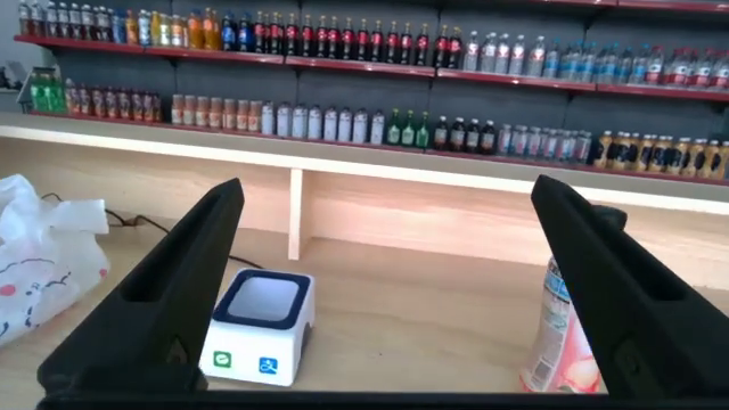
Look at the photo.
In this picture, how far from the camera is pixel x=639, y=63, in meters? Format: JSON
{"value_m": 1.673}

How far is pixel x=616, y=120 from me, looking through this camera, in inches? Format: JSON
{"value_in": 72.1}

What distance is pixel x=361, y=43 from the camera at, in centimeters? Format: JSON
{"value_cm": 185.5}

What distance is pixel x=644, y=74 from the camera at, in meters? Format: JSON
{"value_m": 1.686}

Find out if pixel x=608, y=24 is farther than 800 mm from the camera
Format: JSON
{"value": true}

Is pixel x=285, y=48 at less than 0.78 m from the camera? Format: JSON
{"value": false}

